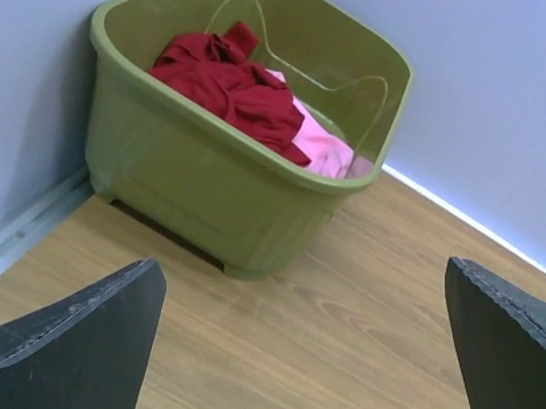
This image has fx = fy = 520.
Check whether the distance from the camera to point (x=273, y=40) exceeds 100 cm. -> No.
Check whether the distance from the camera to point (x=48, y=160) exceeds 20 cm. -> Yes.
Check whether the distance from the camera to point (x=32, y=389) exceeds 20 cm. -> No.
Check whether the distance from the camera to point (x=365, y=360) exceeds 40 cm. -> Yes.
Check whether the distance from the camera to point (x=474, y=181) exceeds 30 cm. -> Yes.
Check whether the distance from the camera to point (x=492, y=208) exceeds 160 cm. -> No.
